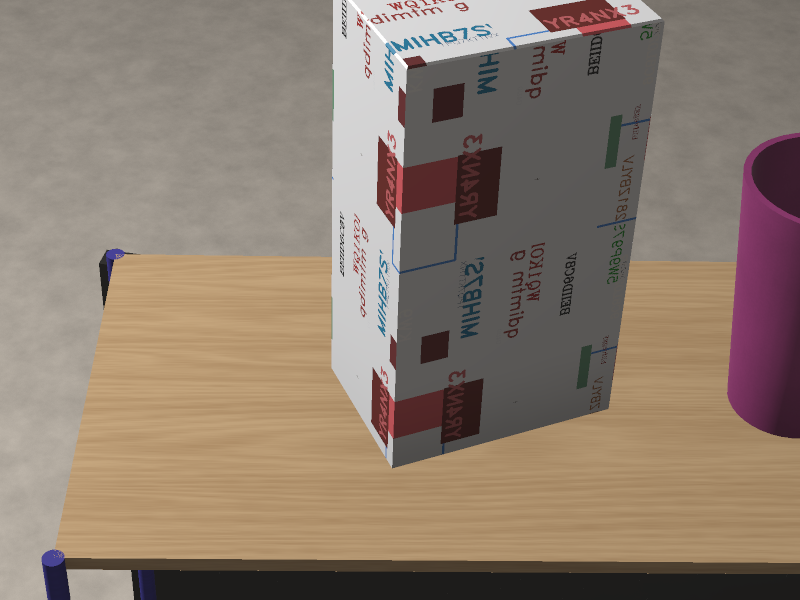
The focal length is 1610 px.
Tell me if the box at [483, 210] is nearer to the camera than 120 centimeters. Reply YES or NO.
YES.
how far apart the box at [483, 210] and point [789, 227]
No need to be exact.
Approximately 11 centimeters.
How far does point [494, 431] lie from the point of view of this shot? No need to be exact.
Approximately 64 centimeters.
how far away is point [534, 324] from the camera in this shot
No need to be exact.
Approximately 62 centimeters.
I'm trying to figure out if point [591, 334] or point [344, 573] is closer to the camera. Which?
Point [591, 334].
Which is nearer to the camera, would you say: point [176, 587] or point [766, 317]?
Point [766, 317].
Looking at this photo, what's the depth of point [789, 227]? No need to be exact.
Approximately 59 centimeters.
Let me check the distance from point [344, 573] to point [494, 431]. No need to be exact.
Approximately 89 centimeters.
